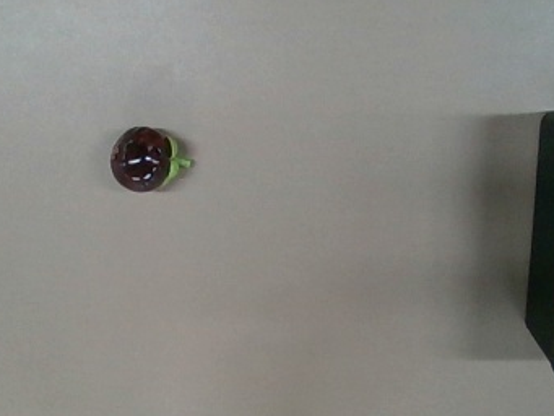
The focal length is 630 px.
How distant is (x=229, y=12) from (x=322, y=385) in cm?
39.4

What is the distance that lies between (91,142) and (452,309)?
40.6 cm

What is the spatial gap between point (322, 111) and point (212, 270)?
0.196 m

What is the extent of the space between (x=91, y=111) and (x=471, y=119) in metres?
0.371

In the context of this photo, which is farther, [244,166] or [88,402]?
[88,402]

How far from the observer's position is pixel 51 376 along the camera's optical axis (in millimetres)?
677

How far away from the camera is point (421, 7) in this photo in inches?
23.55

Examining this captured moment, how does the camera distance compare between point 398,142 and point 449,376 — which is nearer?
point 398,142

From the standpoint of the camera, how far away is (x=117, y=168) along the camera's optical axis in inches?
23.03

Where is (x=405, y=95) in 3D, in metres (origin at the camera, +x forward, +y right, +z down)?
(0.614, 0.122, -0.108)

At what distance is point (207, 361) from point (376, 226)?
0.230 m

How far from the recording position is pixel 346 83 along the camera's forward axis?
0.612m

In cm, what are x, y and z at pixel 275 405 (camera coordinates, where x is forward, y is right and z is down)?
(67.9, -0.3, 21.5)

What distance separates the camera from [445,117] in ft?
2.028

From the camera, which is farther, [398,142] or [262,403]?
[262,403]

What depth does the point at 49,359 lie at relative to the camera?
2.210ft

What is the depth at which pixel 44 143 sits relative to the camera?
62.8 centimetres

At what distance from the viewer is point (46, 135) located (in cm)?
62.6

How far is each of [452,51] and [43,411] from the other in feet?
1.888

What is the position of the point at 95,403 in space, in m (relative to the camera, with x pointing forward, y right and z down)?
(0.683, -0.203, 0.218)

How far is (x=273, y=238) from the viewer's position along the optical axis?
0.643 metres
